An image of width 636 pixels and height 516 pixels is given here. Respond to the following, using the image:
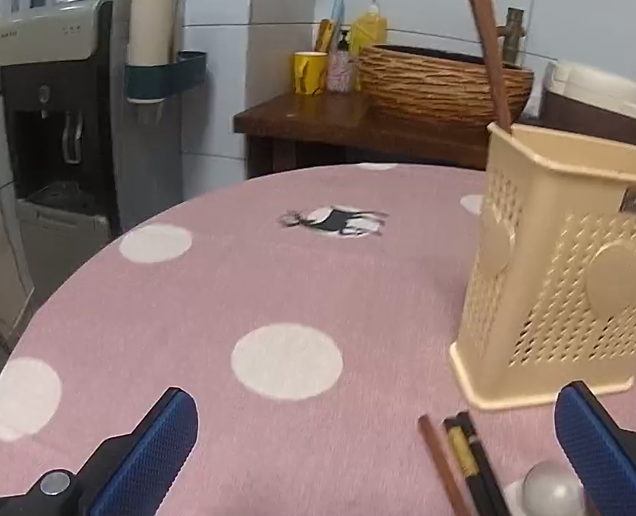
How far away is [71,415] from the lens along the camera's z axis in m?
0.224

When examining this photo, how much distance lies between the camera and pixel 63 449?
0.204 m

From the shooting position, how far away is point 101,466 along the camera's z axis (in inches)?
2.90

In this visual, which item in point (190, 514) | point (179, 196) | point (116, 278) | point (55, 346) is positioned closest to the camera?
point (190, 514)

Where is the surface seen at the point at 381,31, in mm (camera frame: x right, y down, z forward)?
(151, -594, 1057)

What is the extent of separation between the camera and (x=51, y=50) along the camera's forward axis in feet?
2.089

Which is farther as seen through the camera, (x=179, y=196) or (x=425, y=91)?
(x=179, y=196)

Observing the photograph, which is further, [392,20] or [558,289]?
[392,20]

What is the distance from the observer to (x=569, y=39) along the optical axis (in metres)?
0.947

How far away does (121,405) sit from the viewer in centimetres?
23.6

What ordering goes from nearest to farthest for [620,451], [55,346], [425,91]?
[620,451] < [55,346] < [425,91]

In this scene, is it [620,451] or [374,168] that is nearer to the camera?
[620,451]

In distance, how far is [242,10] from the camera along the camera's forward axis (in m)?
0.800

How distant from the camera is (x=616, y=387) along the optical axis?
244 mm

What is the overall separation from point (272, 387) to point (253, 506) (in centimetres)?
8.1

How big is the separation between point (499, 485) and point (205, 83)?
0.929 meters

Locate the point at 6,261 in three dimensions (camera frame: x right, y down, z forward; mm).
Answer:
(-738, 7, 864)

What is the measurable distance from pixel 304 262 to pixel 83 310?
188mm

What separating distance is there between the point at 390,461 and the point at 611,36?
122.8 cm

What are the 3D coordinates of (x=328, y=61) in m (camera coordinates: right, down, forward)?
(0.015, -0.489, 1.041)

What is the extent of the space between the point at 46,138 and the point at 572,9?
129.1 cm

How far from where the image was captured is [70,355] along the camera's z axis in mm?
267

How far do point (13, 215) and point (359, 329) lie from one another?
933mm
